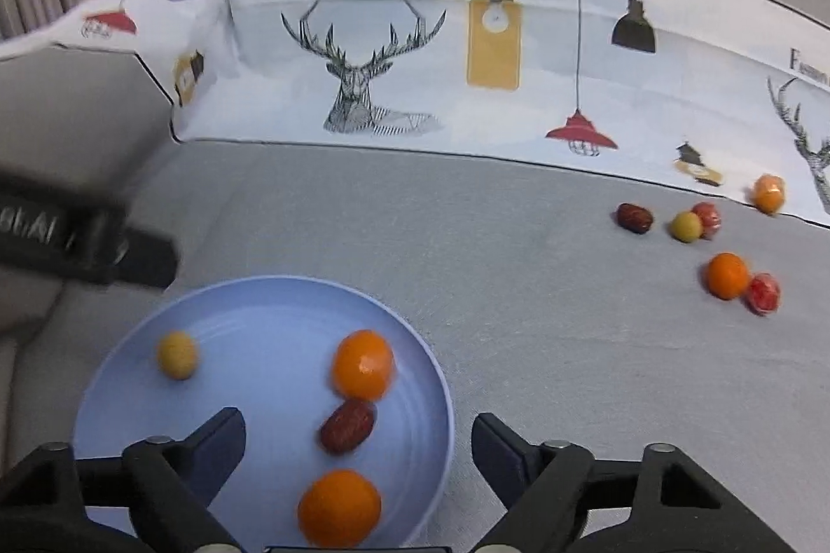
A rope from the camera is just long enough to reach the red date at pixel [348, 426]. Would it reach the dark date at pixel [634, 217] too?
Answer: No.
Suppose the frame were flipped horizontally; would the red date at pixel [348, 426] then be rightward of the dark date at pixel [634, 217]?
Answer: Yes.
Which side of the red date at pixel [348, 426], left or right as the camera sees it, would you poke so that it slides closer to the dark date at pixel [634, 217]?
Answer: Left.
